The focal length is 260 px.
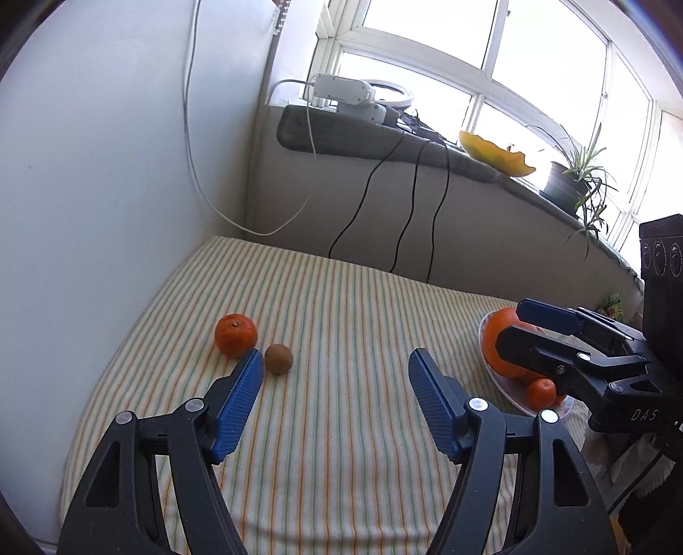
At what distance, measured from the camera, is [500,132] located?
3.139 feet

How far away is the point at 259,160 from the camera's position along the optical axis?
1.422 ft

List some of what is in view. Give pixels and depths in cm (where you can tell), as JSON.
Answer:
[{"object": "potted plant", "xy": [576, 183]}, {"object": "yellow rind", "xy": [495, 155], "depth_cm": 41.2}, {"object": "white wall", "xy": [106, 170]}, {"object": "floral plate", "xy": [512, 399]}, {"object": "brown kiwi", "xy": [278, 358], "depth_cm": 20.8}, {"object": "striped cloth", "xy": [341, 308], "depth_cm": 29.7}]

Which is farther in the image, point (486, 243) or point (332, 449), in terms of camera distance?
point (486, 243)

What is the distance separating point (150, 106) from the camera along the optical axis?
0.460 ft

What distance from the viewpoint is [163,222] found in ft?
0.75

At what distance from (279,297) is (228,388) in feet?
0.67

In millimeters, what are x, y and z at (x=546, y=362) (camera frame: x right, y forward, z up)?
(104, 94, -39)

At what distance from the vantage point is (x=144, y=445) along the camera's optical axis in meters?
0.06

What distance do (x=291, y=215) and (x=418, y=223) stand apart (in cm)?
24.2

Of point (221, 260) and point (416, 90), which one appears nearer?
point (221, 260)

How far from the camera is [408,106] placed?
2.125ft

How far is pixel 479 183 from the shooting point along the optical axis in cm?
42.6

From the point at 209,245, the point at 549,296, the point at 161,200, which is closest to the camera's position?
the point at 161,200

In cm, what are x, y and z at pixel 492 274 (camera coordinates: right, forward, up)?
(37.6, 55.1, 2.2)

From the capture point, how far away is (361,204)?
456 millimetres

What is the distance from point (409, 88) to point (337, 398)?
4.106 ft

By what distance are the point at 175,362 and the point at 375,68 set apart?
4.143ft
